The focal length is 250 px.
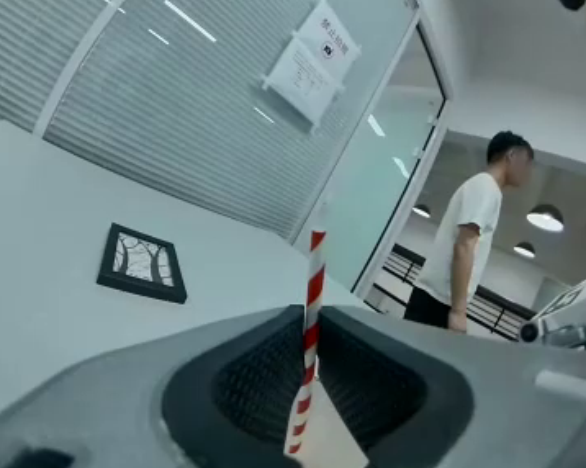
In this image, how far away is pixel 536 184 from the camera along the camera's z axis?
10.026 feet

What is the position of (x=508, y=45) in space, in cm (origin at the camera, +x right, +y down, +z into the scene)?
(218.3, -181.8, 149.4)

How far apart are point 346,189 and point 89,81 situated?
1307mm

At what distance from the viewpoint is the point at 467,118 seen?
68.27 inches

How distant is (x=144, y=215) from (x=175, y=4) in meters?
0.632

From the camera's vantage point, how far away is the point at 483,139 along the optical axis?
165.8 centimetres

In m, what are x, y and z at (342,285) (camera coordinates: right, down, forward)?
(0.389, 0.414, 1.944)

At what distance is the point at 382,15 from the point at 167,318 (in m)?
1.522

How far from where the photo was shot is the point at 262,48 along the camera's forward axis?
727 millimetres

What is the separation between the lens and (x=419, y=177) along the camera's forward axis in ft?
6.242

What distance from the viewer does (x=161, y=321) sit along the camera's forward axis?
266 millimetres

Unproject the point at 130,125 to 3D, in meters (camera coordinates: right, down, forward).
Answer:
(-0.496, -0.306, 0.624)

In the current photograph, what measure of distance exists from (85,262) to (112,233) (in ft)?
0.265

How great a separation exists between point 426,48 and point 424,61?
102 millimetres

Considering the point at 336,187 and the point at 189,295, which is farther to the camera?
the point at 336,187

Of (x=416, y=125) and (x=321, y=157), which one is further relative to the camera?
(x=416, y=125)

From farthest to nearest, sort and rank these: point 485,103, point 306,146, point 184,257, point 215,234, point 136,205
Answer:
point 485,103 → point 306,146 → point 215,234 → point 136,205 → point 184,257

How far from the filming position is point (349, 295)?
2.468 ft

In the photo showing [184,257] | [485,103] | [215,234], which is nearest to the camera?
[184,257]

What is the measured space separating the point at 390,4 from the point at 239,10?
0.924 metres

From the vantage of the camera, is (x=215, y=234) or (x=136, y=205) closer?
(x=136, y=205)

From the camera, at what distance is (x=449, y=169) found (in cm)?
409.0

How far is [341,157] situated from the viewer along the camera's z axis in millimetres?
1183
